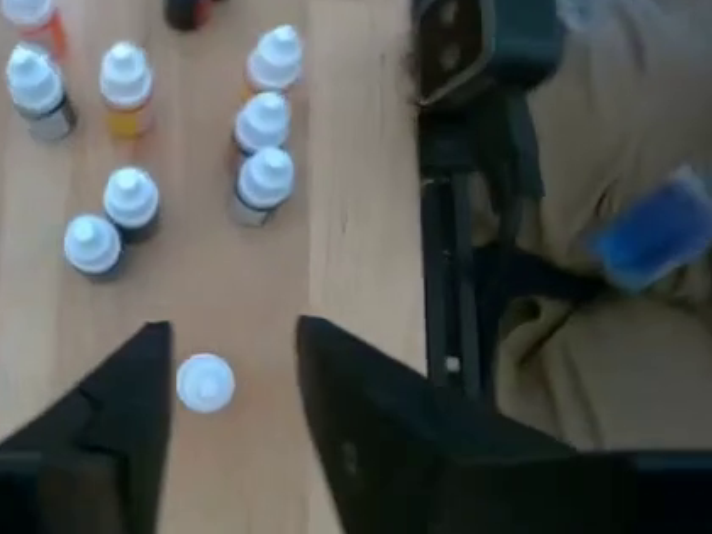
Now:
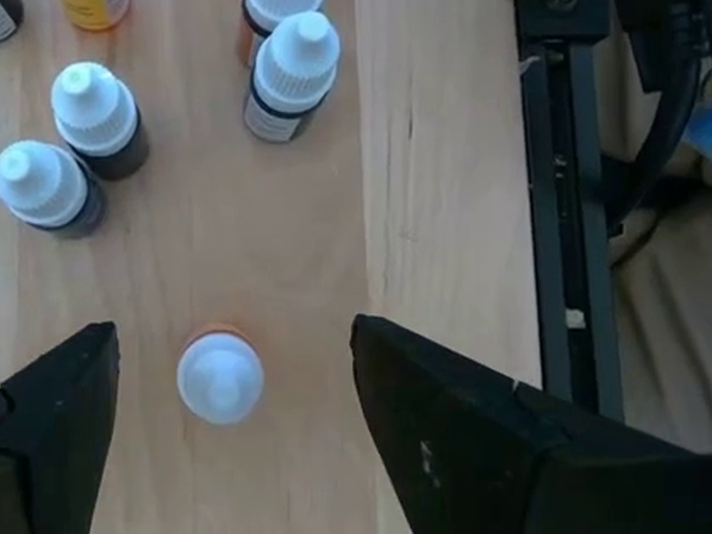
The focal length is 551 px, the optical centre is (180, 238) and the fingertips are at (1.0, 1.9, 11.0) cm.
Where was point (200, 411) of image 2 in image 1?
[191, 402]
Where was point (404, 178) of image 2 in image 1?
[338, 258]
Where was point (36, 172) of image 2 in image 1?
[97, 236]
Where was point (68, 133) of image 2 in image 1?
[112, 211]
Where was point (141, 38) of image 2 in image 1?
[158, 145]
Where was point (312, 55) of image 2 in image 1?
[276, 175]
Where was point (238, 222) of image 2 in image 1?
[220, 281]
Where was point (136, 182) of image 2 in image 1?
[148, 247]
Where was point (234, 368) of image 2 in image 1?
[215, 373]
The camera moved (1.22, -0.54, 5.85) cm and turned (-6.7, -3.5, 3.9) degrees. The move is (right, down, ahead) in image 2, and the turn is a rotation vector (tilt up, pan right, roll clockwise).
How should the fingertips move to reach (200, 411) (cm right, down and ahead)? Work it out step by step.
Match in image 1: (191, 402)
Lens distortion: small
Corrected for the turn = (191, 402) rotated by (6.7, 3.5, -3.9) degrees = (233, 332)
Disparity in y = 332 − 411 = -79 px
Pixels from centre = 332 − 238 = 94 px
Depth = (focal length × move down − pixels from centre × move ahead) ÷ disparity = (551 × (-0.54) − 94 × 5.85) ÷ (-79) = (-297.54 − 549.9) ÷ (-79) = -847.44 ÷ (-79) = 10.7 cm
Right of the camera = (x − centre x) × depth ÷ focal length = (200 − 180) × 10.7 ÷ 551 = 0.4 cm
Down from the camera = (y − centre y) × depth ÷ focal length = (411 − 238) × 10.7 ÷ 551 = 3.4 cm
From the fingertips = (right, down, depth) − fingertips = (0.4, 3.4, 10.7) − (1.0, 1.9, 11.0) = (-0.6, 1.5, -0.3) cm
If I closed now, would that point be between the fingertips? maybe
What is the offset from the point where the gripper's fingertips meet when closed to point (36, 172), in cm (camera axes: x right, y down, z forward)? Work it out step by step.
Match in image 1: (97, 236)
Lens distortion: small
Corrected for the turn = (97, 236) rotated by (6.7, 3.5, -3.9) degrees = (129, 176)
Disparity in x = 129 − 36 = 93 px
Pixels from centre = 129 − 180 = -51 px
Depth = (focal length × move right − pixels from centre × move ahead) ÷ disparity = (551 × 1.22 − (-51) × 5.85) ÷ 93 = (672.22 − (-298.35)) ÷ 93 = 970.57 ÷ 93 = 10.4 cm
Right of the camera = (x − centre x) × depth ÷ focal length = (36 − 180) × 10.4 ÷ 551 = -2.7 cm
Down from the camera = (y − centre y) × depth ÷ focal length = (172 − 238) × 10.4 ÷ 551 = -1.2 cm
From the fingertips = (right, down, depth) − fingertips = (-2.7, -1.2, 10.4) − (1.0, 1.9, 11.0) = (-3.7, -3.1, -0.6) cm
If I closed now, would that point be between the fingertips? no
